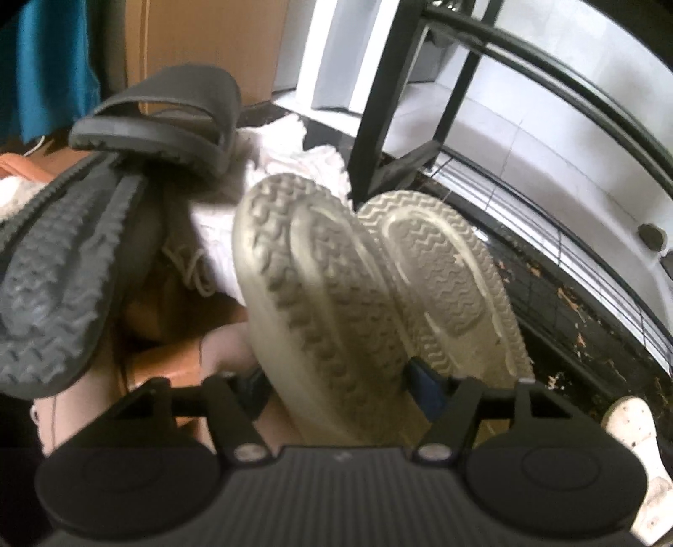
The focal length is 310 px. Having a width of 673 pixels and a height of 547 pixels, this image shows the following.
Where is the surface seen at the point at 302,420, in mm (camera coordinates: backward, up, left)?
(-106, -49, 14)

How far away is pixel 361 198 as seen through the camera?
289mm

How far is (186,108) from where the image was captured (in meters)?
0.140

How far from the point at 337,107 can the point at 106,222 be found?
2.007 ft

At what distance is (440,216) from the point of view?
0.238 metres

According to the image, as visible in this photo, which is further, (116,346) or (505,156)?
(505,156)

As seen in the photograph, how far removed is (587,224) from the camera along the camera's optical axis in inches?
25.83

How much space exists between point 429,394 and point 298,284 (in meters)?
0.065

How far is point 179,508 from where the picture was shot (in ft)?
0.127

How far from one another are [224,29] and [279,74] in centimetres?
24.1

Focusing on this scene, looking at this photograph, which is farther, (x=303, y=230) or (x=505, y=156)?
(x=505, y=156)

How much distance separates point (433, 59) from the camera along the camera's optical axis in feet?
3.514

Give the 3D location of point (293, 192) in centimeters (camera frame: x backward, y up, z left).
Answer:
(-11.7, 3.6, 1.8)

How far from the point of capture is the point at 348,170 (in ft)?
0.882

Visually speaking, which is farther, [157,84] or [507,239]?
[507,239]

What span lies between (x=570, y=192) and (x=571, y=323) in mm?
691

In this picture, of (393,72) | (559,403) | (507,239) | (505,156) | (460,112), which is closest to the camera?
(559,403)

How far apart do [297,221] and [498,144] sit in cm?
96.8

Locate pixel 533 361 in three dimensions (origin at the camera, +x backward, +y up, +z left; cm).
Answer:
(-30.3, -8.6, -22.2)

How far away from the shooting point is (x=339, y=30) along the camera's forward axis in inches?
17.61

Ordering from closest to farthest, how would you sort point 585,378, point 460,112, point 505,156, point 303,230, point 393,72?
point 303,230 → point 393,72 → point 585,378 → point 505,156 → point 460,112

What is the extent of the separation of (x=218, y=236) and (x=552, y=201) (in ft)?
2.614

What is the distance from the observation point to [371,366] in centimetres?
11.7
